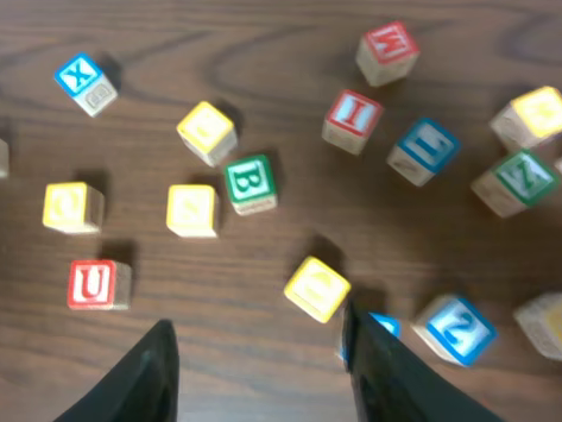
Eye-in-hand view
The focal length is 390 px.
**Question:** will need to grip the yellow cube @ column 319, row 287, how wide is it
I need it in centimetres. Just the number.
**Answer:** 3.3

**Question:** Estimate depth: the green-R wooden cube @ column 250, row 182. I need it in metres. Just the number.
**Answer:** 0.260

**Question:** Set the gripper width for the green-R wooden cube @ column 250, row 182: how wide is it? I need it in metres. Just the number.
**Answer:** 0.031

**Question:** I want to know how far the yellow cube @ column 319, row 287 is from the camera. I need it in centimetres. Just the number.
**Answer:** 23.8

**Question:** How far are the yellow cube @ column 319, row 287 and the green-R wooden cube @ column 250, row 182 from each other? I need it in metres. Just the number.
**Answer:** 0.082

